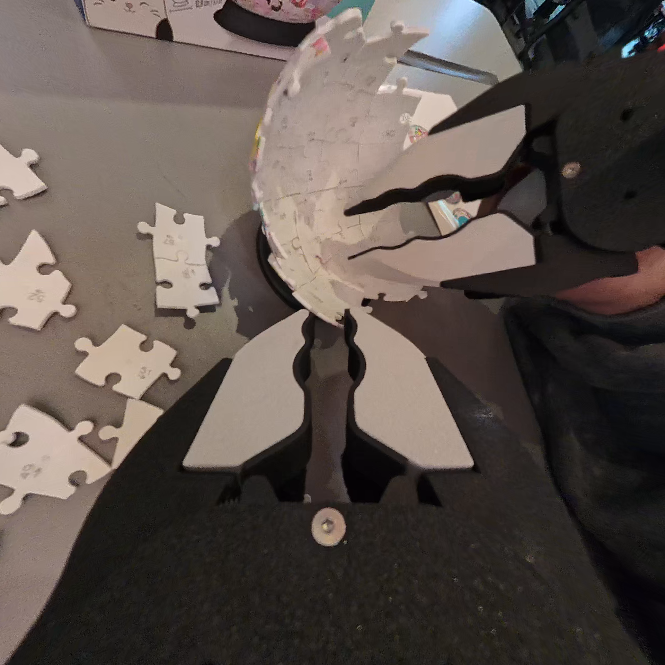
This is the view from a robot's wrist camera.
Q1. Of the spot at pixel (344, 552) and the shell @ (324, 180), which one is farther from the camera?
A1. shell @ (324, 180)

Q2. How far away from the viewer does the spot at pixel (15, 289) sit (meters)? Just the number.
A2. 0.115

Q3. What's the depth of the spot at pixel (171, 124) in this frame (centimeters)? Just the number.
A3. 16.8

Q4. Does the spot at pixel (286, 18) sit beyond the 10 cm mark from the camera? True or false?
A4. True.

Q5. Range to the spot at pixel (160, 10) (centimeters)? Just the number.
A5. 16.5

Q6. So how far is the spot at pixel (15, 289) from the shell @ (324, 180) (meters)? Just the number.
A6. 0.152

